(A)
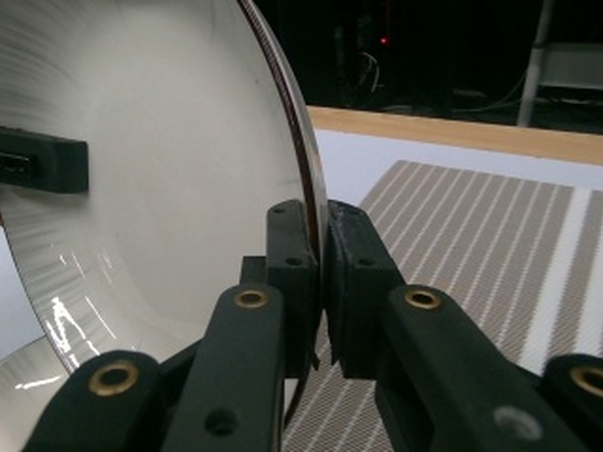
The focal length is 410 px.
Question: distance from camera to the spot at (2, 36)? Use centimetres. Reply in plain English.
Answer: I'd say 15.6 centimetres.

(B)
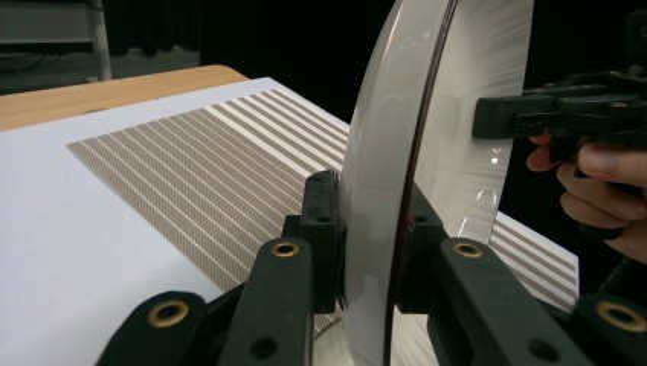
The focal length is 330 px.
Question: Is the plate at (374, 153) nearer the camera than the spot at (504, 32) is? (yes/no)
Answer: Yes.

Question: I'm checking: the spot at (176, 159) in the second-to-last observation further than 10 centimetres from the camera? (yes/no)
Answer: Yes.

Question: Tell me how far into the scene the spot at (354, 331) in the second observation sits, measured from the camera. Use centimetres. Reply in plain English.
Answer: Close to 8.2 centimetres.

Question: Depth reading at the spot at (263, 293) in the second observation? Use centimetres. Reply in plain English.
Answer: Looks like 6.0 centimetres.

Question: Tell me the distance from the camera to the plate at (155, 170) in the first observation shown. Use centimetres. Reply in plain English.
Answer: Somewhere near 16.4 centimetres.

